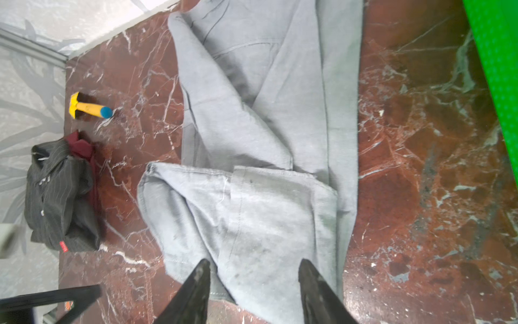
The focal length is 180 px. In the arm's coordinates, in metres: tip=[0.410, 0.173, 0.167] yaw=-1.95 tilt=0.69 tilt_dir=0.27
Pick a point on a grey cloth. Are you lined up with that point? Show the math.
Grey cloth: at (268, 65)
Spot straight below the gripper: (299, 218)
Error right in the picture ≈ -0.043 m
Error up in the picture ≈ 0.189 m
Picture right, in the arm's axes = (cos(yaw), sin(yaw)) = (cos(-1.95), sin(-1.95)) = (-0.370, -0.929)
Picture up, in the arm's axes = (-sin(yaw), cos(yaw)) = (0.929, -0.370)
Move = error right × picture right + error up × picture up = -0.043 × (-0.370, -0.929) + 0.189 × (0.929, -0.370) = (0.191, -0.030) m
Target = tip + move = (0.410, 0.173) + (0.191, -0.030) = (0.601, 0.143) m
Distance to move = √(0.191² + (-0.030)²) = 0.193 m
Lined up (within 0.02 m)? 0.193 ≥ 0.02, so no
